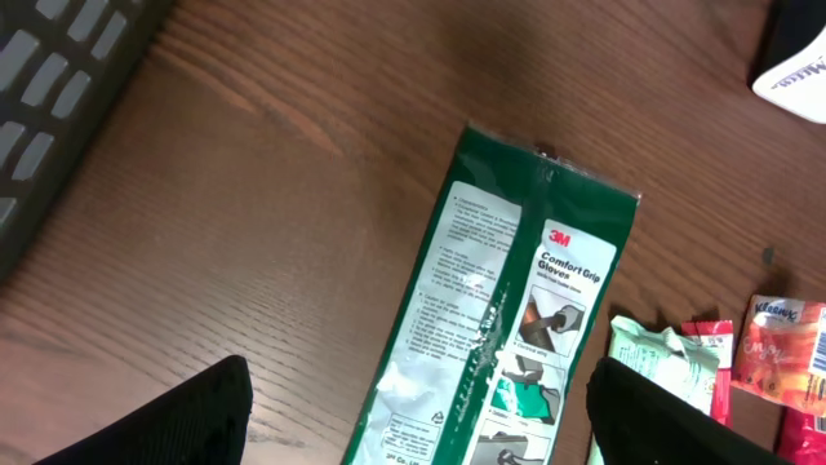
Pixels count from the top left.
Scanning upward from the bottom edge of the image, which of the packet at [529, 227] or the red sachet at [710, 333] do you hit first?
The red sachet.
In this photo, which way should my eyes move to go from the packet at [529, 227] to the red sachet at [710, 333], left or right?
Right.
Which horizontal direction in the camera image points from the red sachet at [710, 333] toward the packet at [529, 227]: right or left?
Left.
